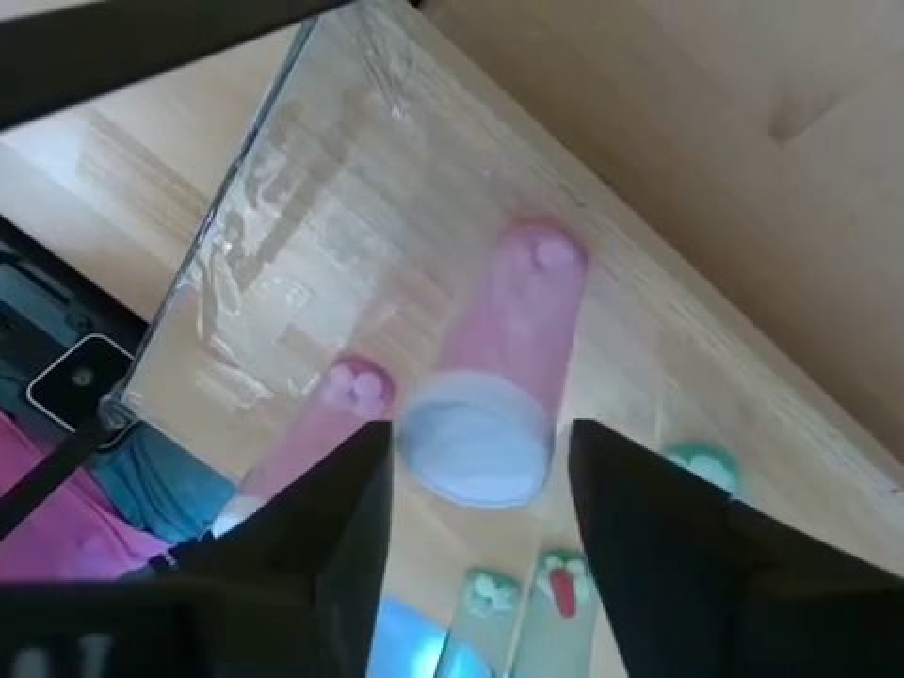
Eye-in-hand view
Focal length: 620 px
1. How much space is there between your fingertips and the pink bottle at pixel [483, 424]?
7 mm.
